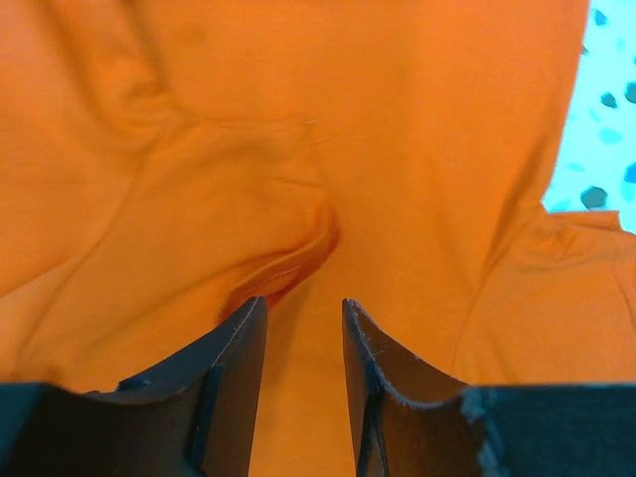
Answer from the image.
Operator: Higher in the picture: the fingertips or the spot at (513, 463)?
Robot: In the picture, the fingertips appear higher than the spot at (513, 463).
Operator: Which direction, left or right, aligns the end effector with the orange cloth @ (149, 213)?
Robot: In the photo, the orange cloth @ (149, 213) is found to the left of the gripper.
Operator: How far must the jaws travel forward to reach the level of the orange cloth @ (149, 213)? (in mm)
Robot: In the gripper's forward direction, the gap from the tips to the orange cloth @ (149, 213) measures 64 mm.
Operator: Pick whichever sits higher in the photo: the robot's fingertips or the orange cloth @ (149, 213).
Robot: In the photo, the orange cloth @ (149, 213) appears higher than the robot's fingertips.
